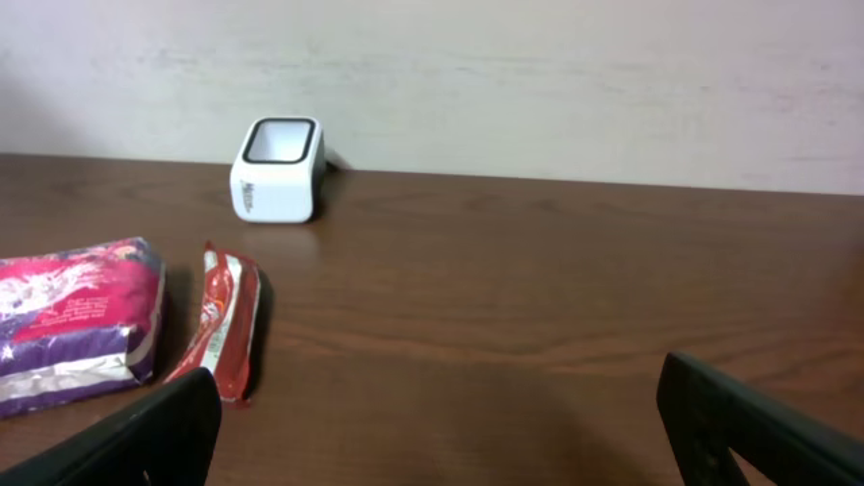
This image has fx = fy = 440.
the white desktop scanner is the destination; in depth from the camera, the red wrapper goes farther
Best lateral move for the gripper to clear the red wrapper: right.
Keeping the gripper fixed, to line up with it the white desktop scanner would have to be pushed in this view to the right.
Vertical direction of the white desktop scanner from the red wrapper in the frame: up
